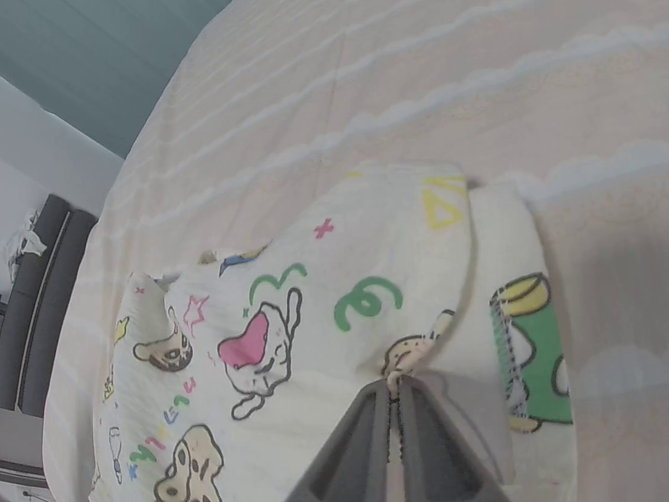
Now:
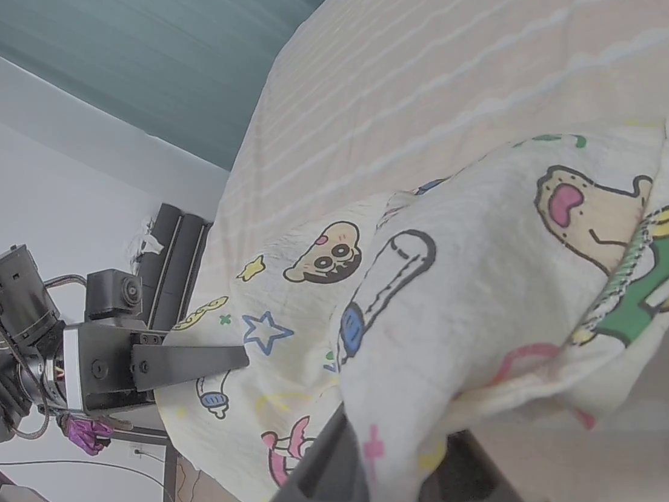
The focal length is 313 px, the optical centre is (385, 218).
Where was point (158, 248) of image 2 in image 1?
[40, 248]
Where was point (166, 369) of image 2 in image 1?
moved
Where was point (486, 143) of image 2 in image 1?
[656, 80]
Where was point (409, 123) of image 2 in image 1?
[463, 52]
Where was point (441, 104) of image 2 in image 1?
[526, 27]
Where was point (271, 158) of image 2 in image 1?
[184, 128]
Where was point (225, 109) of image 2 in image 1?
[135, 89]
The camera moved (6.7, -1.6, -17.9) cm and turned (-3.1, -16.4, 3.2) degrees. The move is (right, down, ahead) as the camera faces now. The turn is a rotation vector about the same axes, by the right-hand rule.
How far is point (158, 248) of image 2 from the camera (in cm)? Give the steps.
Same point in image 1: (40, 248)
Lens distortion: too large to triangulate
Estimated depth ≈ 181.0 cm
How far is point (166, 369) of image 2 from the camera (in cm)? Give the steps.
Same point in image 1: it moved, so can't triangulate
Estimated depth ≈ 14.6 cm
